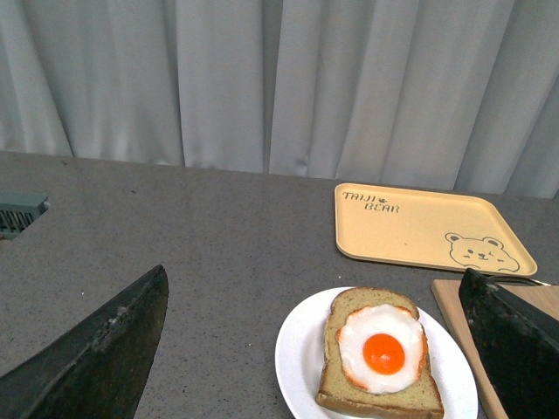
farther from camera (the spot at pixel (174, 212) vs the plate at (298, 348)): The spot at pixel (174, 212).
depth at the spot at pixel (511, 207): 0.71 m.
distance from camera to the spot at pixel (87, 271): 0.48 m.
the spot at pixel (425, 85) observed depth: 0.63 m.
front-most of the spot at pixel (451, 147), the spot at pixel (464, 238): The spot at pixel (464, 238).
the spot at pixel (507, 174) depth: 0.72 m.
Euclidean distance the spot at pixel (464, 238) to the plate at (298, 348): 0.39 m.
